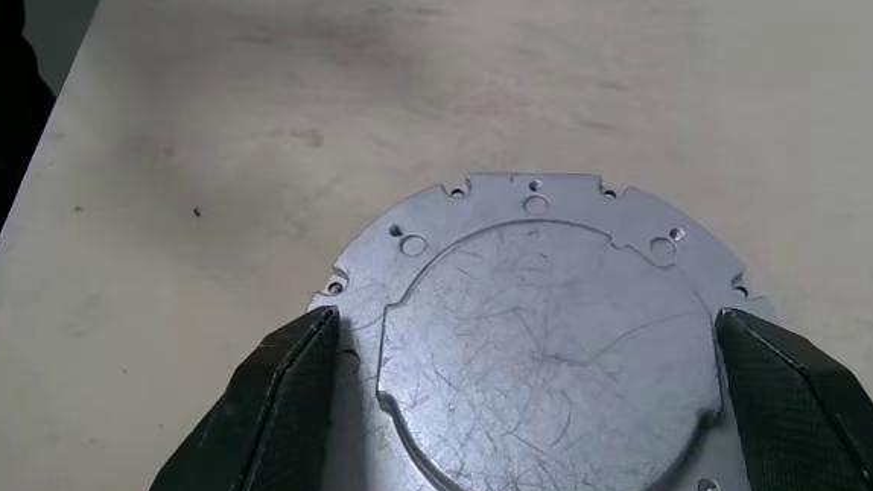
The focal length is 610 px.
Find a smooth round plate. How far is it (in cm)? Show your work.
Pixel: (536, 446)
Edge pixels: (336, 390), (724, 390)
Size in the image = 724 - 336 = 388 px
Real size: about 6.1 cm
Depth = focal length * real size / size in the image = 610 * 6.1 / 388 = 9.6 cm
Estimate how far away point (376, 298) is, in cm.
10.6
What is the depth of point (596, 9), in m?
0.240
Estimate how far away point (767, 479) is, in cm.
8.3
